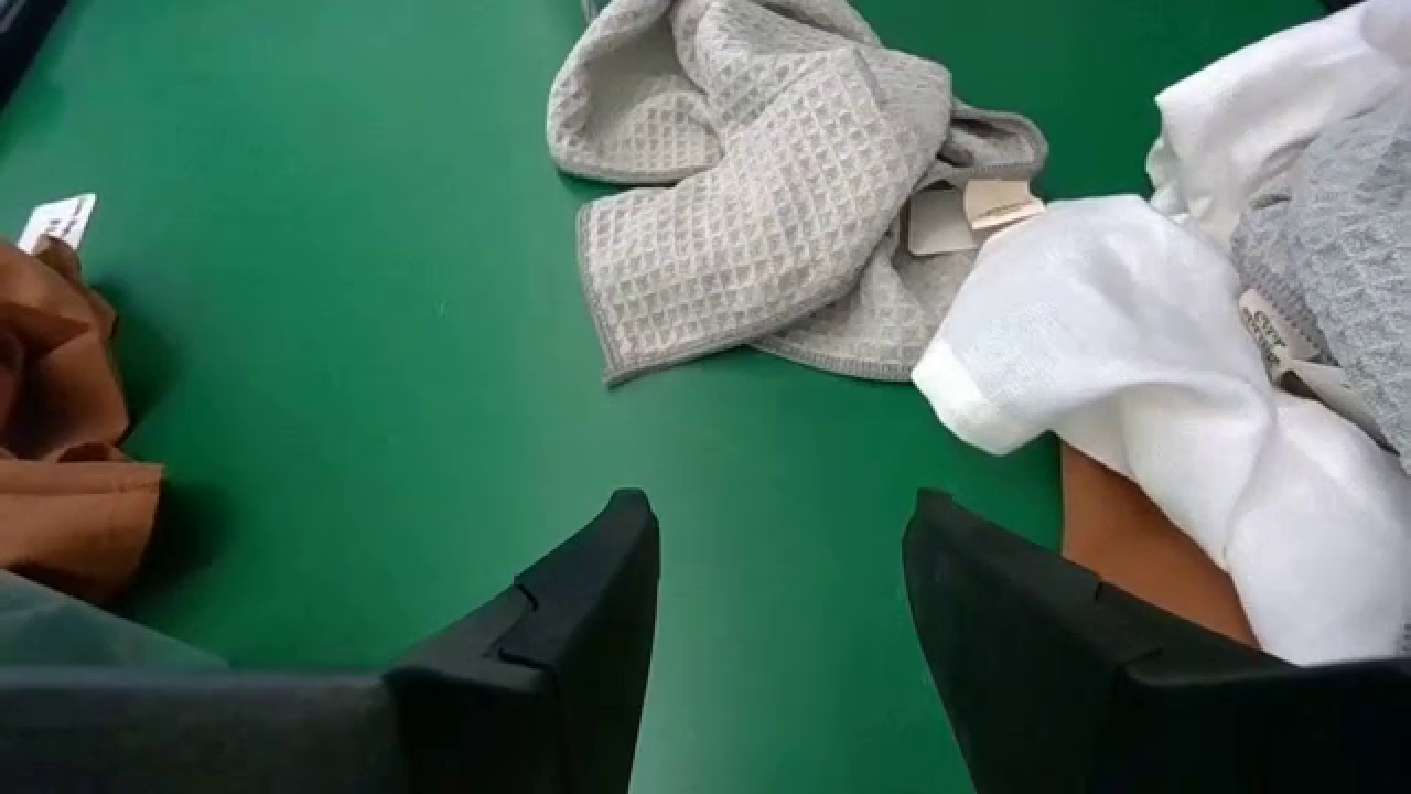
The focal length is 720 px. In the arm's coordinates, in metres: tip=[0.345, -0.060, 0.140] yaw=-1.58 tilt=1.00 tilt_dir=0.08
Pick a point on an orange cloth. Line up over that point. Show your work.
Orange cloth: pixel (76, 492)
Where the gripper would land: (811, 725)
Gap right in the picture ≈ -0.242 m
Gap up in the picture ≈ 0.072 m
Picture right, in the arm's axes = (cos(yaw), sin(yaw)) = (cos(-1.58), sin(-1.58)) = (-0.009, -1.000)
Picture up, in the arm's axes = (-sin(yaw), cos(yaw)) = (1.000, -0.009)
Move = gap right × picture right + gap up × picture up = -0.242 × (-0.009, -1.000) + 0.072 × (1.000, -0.009) = (0.074, 0.241) m
Target = tip + move = (0.345, -0.060) + (0.074, 0.241) = (0.419, 0.181) m
Distance to move = √(0.074² + 0.241²) = 0.252 m
Lined up before moving (within 0.02 m)? 0.252 ≥ 0.02, so no
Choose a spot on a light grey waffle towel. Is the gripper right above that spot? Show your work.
Light grey waffle towel: pixel (741, 102)
Where the gripper would land: (811, 725)
Gap right in the picture ≈ -0.006 m
Gap up in the picture ≈ 0.230 m
Picture right, in the arm's axes = (cos(yaw), sin(yaw)) = (cos(-1.58), sin(-1.58)) = (-0.009, -1.000)
Picture up, in the arm's axes = (-sin(yaw), cos(yaw)) = (1.000, -0.009)
Move = gap right × picture right + gap up × picture up = -0.006 × (-0.009, -1.000) + 0.230 × (1.000, -0.009) = (0.230, 0.004) m
Target = tip + move = (0.345, -0.060) + (0.230, 0.004) = (0.575, -0.056) m
Distance to move = √(0.230² + 0.004²) = 0.230 m
Lined up (within 0.02 m)? 0.230 ≥ 0.02, so no
